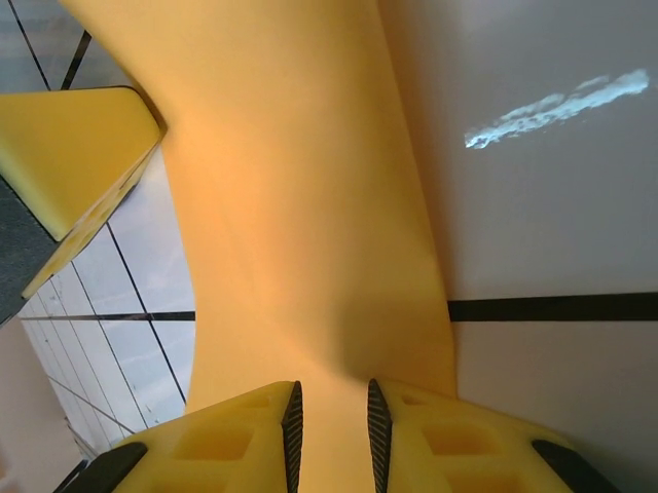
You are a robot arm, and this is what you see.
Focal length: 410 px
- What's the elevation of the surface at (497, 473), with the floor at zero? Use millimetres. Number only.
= 17
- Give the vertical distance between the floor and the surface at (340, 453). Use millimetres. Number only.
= 0
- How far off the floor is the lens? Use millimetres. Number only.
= 59
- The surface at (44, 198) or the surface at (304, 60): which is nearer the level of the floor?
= surface at (304, 60)
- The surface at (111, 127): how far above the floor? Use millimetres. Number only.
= 17
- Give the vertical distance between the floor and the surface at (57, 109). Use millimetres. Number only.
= 27
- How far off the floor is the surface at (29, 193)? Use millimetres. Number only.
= 40
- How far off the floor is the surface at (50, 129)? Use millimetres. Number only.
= 31
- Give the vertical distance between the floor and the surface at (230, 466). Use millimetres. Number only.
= 41
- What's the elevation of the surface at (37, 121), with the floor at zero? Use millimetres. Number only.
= 33
